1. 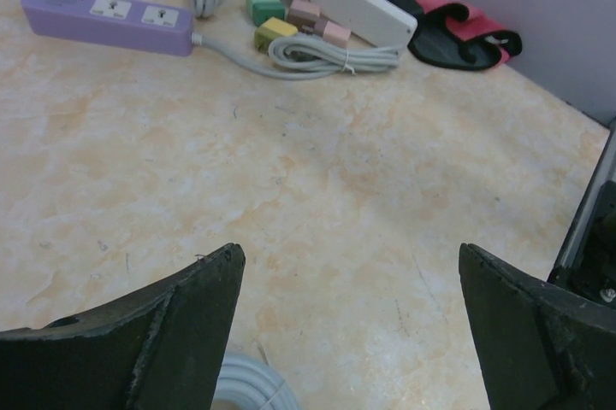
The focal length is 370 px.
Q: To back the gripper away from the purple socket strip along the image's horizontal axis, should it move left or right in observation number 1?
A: Right
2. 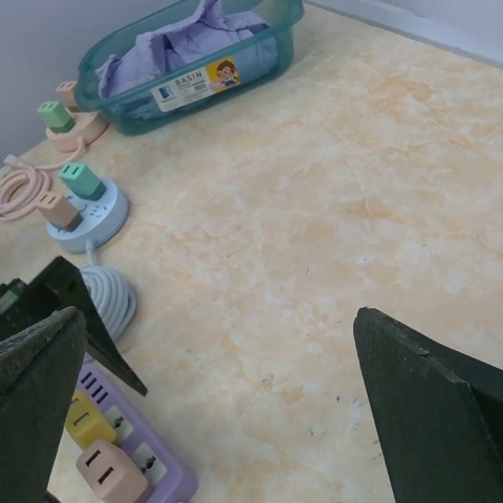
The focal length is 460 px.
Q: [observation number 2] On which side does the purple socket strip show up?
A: Left
